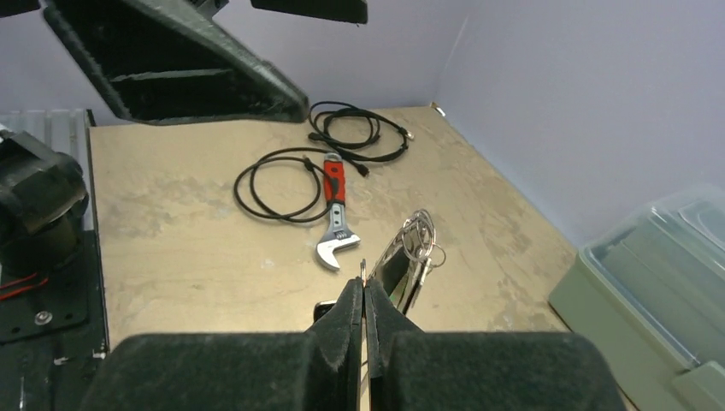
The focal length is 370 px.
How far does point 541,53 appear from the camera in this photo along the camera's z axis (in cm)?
69.8

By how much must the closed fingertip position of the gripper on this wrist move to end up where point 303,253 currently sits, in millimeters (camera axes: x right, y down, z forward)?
(-89, 34, 366)

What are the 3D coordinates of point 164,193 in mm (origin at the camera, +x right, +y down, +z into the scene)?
(-293, -25, 526)

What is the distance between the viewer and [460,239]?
24.26 inches

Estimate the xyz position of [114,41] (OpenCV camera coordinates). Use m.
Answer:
(-0.100, -0.066, 0.144)

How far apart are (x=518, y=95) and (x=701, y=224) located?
0.43 m

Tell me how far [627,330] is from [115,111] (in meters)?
0.55

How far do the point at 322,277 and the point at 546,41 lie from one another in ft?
1.95

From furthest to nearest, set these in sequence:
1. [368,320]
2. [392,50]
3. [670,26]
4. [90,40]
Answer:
[392,50] → [670,26] → [90,40] → [368,320]

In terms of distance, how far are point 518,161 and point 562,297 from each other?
337 mm

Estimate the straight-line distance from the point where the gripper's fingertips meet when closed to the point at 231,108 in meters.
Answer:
0.09

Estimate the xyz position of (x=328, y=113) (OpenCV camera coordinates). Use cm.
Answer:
(-8.5, -20.2, 77.7)

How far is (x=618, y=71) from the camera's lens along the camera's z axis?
59.6cm

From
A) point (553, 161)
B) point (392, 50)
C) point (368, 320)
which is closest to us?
point (368, 320)

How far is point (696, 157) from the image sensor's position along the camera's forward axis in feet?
1.74

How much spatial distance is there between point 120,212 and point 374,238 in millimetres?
347

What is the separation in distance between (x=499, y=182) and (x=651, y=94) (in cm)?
28.8

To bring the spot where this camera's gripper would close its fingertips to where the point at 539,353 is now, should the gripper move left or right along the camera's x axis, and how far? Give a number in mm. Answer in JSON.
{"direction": "right", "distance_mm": 17}

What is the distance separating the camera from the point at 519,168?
0.78 metres

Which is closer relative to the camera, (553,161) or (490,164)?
(553,161)

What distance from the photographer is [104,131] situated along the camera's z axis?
1.914 feet

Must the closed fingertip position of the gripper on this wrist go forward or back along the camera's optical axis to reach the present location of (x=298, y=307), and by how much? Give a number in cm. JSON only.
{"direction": "forward", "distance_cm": 30.6}

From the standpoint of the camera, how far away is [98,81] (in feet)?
0.49

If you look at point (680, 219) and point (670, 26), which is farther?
point (670, 26)

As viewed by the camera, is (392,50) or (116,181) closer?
(116,181)

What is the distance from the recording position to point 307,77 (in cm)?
74.0

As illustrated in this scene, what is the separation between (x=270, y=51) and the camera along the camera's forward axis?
66.8 centimetres
